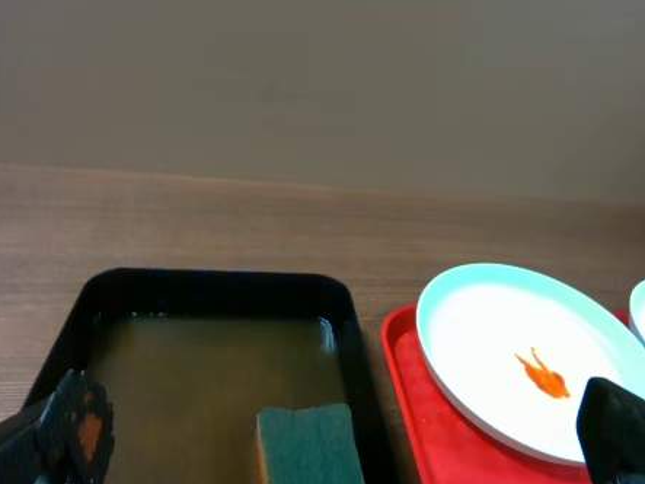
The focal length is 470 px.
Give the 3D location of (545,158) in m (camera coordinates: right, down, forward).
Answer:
(0.312, -0.117, 0.644)

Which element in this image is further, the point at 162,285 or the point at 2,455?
the point at 162,285

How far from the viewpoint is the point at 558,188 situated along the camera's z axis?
674 mm

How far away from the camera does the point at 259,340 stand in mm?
351

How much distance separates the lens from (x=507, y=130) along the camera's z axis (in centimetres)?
61.3

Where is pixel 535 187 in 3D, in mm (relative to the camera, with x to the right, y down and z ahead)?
(308, -79, 668)

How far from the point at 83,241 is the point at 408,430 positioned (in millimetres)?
323

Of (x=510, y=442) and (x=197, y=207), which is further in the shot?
(x=197, y=207)

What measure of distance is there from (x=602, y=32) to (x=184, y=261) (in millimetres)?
556

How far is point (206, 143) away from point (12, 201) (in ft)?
0.670

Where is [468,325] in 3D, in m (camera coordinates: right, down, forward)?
(0.115, 0.066, 0.368)

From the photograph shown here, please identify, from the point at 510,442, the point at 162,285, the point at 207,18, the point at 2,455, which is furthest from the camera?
the point at 207,18

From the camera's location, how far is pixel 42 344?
32.1cm

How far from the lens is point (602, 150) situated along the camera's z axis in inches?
25.64

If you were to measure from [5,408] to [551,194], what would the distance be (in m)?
0.676

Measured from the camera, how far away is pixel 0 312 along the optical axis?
13.50 inches

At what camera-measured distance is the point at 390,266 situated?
1.524ft

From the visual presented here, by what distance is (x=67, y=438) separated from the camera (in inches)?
3.32

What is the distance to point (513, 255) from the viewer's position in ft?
1.692

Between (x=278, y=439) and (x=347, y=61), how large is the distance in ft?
1.389

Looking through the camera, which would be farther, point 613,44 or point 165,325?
point 613,44

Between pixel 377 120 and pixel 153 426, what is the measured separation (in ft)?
1.407

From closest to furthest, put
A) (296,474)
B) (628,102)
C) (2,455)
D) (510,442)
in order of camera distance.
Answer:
(2,455)
(296,474)
(510,442)
(628,102)
